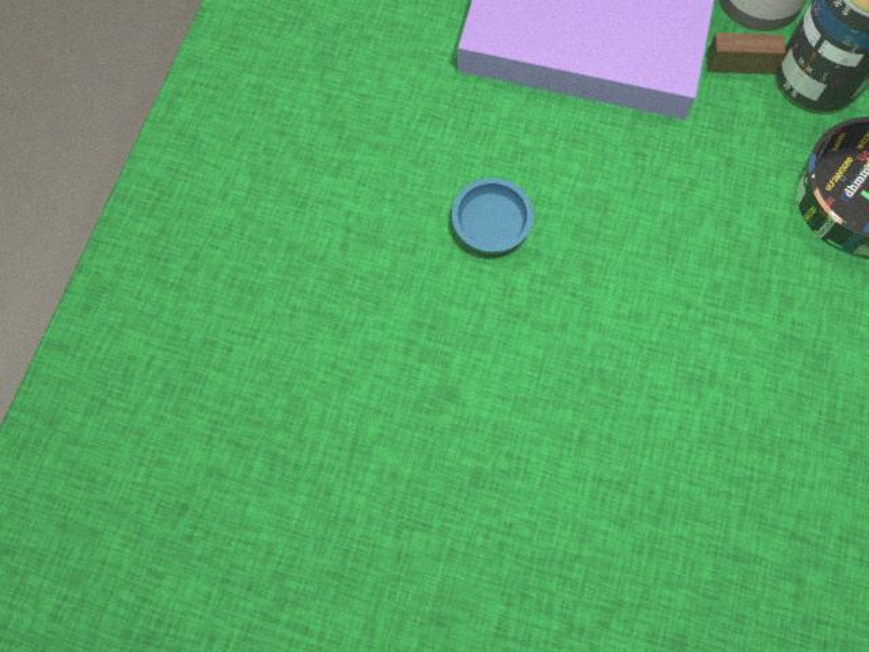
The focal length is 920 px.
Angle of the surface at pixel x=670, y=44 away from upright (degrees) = 90
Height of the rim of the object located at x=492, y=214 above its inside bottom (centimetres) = 1
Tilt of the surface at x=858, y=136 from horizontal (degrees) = 84
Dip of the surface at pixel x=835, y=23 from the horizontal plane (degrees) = 90
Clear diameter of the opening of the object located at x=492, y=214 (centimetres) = 5
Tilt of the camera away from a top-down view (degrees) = 20
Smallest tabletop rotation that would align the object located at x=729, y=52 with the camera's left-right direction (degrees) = 3
